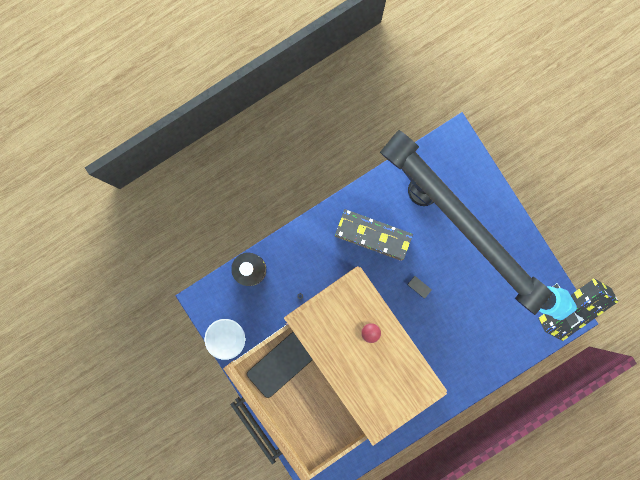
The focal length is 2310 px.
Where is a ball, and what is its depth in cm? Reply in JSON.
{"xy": [371, 333], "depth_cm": 495.1}
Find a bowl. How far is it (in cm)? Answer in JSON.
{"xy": [224, 339], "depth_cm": 541.5}
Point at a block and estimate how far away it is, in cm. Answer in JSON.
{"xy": [419, 287], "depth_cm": 538.2}
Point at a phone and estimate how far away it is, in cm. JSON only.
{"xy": [279, 366], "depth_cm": 512.0}
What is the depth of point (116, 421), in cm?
610.4
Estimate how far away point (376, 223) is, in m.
5.212
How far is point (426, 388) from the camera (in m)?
4.992
